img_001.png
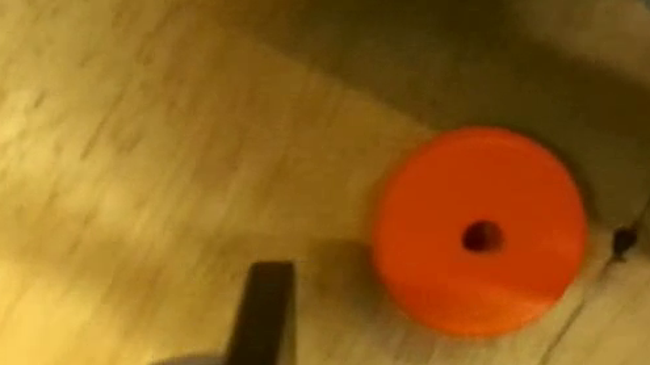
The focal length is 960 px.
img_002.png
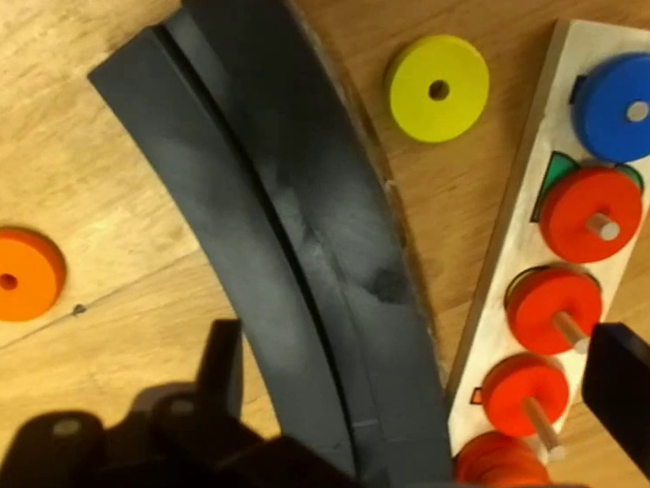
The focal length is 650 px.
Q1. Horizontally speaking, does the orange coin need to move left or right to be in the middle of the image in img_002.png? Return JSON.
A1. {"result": "right"}

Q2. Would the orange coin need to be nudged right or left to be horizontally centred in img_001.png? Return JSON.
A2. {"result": "left"}

